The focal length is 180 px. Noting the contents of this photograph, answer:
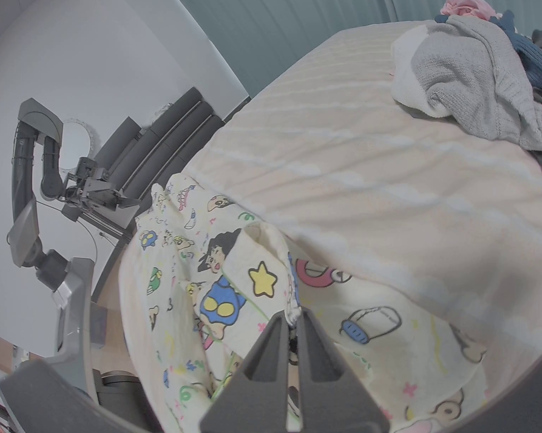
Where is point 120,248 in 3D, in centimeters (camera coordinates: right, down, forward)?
(-161.8, 34.3, 166.4)

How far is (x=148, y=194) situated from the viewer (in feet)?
5.133

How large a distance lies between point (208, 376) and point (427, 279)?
199 millimetres

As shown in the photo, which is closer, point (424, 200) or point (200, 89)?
point (424, 200)

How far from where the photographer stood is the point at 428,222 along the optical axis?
0.394 feet

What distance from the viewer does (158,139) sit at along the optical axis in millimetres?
1495

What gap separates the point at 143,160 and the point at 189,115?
24.52 inches

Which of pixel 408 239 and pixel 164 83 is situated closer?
pixel 408 239

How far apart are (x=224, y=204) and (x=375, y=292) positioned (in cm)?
19.9

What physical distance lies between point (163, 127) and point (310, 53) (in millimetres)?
1451

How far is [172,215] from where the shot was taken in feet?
1.017

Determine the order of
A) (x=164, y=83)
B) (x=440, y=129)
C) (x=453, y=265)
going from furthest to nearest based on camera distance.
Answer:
(x=164, y=83) → (x=440, y=129) → (x=453, y=265)

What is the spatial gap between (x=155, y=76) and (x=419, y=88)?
2029 mm

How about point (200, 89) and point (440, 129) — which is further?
point (200, 89)

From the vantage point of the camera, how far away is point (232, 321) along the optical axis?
125 mm

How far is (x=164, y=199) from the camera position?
0.346 metres

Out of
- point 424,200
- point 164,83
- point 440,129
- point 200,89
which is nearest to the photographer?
point 424,200

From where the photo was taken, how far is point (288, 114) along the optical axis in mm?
347

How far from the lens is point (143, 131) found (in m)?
1.443

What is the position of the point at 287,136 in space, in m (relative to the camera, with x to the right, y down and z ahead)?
(0.027, -0.137, 0.299)

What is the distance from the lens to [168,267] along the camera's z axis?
9.95 inches

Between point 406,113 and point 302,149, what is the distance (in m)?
0.158

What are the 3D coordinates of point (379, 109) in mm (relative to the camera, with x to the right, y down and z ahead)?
(158, -159, 220)
